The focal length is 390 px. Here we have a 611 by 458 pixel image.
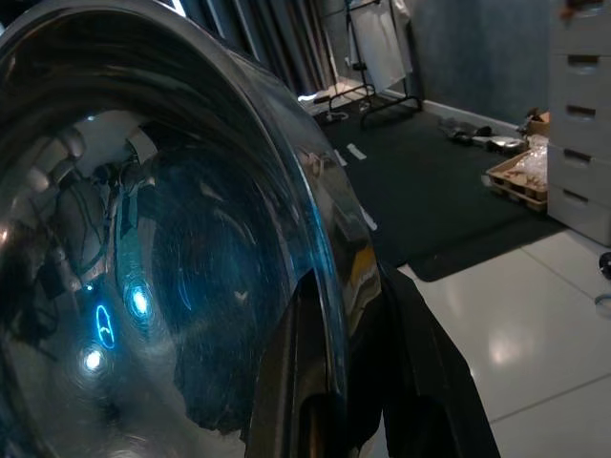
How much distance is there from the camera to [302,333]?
7.1 cm

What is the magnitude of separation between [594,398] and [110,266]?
108.9cm

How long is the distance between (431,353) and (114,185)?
0.408ft

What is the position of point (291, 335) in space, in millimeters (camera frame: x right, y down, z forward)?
(-3, 20, 71)

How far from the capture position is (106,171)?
0.462 feet

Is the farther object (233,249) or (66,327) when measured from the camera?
(66,327)

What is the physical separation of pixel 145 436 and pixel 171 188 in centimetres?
8.9

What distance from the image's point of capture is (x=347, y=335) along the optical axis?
0.069 meters

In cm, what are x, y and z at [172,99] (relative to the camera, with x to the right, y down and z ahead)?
(-4.0, -3.7, 11.2)

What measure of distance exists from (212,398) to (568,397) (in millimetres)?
1040

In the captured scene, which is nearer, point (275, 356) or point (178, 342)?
point (275, 356)

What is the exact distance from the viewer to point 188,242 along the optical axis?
130mm

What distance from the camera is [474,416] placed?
0.064 meters

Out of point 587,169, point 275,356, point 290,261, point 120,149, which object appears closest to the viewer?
point 275,356

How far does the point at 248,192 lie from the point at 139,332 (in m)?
0.075

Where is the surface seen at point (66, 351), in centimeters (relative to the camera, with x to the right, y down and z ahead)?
(-9.6, 5.0, 15.3)

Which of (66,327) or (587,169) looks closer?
(66,327)

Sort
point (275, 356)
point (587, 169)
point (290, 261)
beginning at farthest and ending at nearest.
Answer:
point (587, 169) → point (290, 261) → point (275, 356)

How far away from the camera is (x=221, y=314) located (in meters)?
0.125

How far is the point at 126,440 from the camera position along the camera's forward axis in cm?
14.1

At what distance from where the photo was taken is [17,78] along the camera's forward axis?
11.9 centimetres

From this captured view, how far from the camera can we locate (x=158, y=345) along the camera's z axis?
141 millimetres

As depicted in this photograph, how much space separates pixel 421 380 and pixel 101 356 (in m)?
0.134
